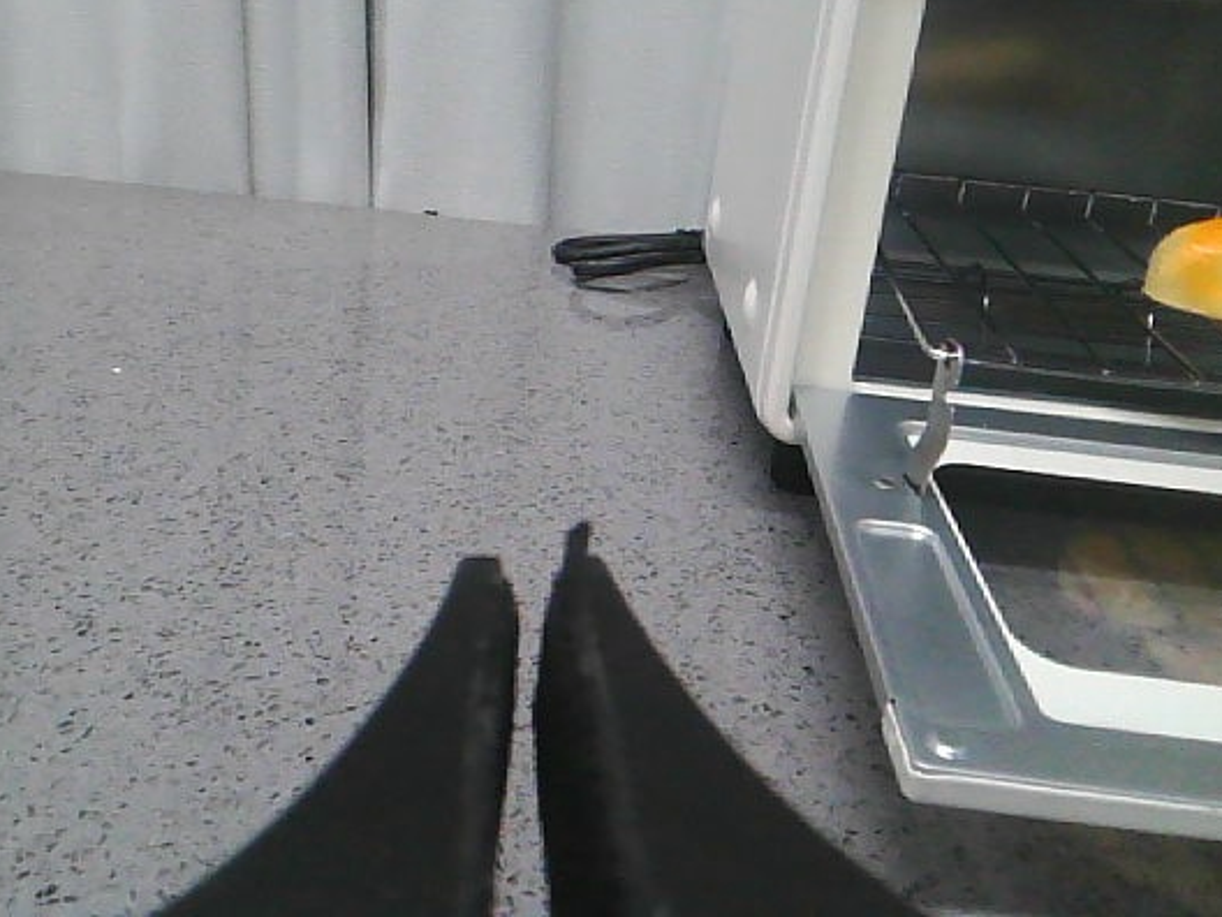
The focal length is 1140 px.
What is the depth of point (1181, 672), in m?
0.295
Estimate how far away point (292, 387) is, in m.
0.418
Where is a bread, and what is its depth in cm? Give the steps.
Location: (1213, 262)
Edge pixels: (1208, 221), (1208, 316)
Size in pixels = 316 − 221 = 95 px
True size ≈ 2.8 cm
Distance from the camera = focal length × true size ÷ size in pixels = 1140 × 2.8 ÷ 95 = 33.6 cm
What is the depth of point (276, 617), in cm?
28.4
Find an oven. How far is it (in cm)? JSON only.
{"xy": [1003, 24], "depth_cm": 49.9}
